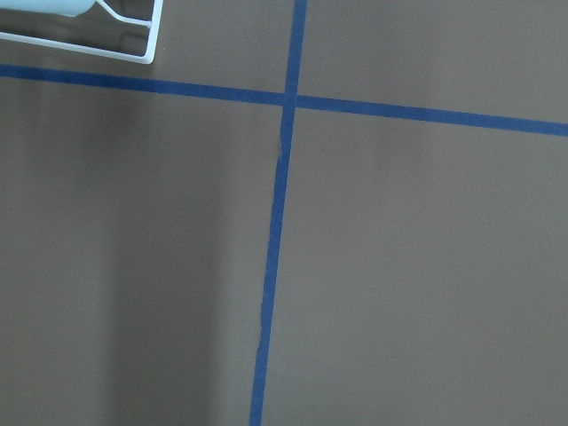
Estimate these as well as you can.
camera to the spot at pixel <548, 152> distance pls
Answer in a sentence. Its depth is about 12.9 inches.
camera to the spot at pixel <279, 215> distance pls
Answer in a sentence. Its depth is about 13.1 inches.
camera to the spot at pixel <382, 165> distance pls
Answer in a sentence. Its depth is about 13.0 inches.
camera to the spot at pixel <296, 209> distance pls
Answer in a sentence. Its depth is about 13.0 inches.
camera to the spot at pixel <374, 191> distance pls
Answer in a sentence. Its depth is about 13.0 inches.
camera to the spot at pixel <141, 112> distance pls
Answer in a sentence. Its depth is about 12.8 inches.
Tell me the distance from the viewpoint to the spot at pixel <10, 189>. Answer in a sentence. The depth is 13.0 inches.
